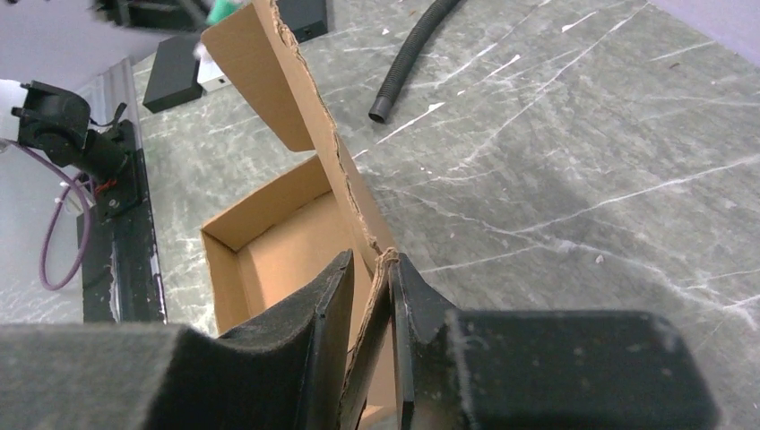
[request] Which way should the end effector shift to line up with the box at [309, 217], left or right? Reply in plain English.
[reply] The box at [309, 217] is positioned to the gripper's left.
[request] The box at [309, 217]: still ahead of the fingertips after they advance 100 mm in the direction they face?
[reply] Yes
